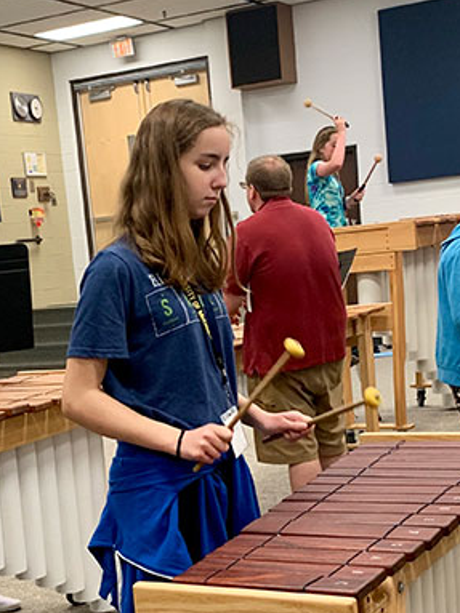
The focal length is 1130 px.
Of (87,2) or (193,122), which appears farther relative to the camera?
(87,2)

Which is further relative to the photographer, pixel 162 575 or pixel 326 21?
pixel 326 21

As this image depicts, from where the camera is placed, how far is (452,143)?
10.3 metres

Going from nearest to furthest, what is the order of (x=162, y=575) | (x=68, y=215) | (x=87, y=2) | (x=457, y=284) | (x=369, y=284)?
(x=162, y=575) < (x=457, y=284) < (x=369, y=284) < (x=87, y=2) < (x=68, y=215)

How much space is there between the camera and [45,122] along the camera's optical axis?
11.8 metres

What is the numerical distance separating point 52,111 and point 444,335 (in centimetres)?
842

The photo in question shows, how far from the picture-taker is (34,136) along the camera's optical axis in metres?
11.6

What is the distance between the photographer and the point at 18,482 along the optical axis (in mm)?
3435

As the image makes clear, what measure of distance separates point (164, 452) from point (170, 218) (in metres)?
0.46

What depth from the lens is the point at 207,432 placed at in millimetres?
2042

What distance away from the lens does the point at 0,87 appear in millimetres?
11188

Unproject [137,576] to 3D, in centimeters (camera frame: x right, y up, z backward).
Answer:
(-18, -53, -220)

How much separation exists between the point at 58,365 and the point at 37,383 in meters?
6.29

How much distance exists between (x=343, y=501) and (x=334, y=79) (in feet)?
29.9

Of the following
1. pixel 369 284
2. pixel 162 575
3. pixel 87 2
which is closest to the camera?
pixel 162 575

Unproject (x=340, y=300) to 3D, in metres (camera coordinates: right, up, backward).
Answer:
(0.44, 0.02, -4.53)

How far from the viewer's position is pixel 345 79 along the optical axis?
10.8 m

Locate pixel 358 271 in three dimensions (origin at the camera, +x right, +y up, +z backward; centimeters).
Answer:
(79, 21, -712)

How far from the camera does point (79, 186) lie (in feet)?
39.4

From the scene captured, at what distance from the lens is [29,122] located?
1155cm

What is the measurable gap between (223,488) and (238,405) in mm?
188

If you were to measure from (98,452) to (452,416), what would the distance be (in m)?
4.58

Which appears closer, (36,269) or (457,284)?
(457,284)
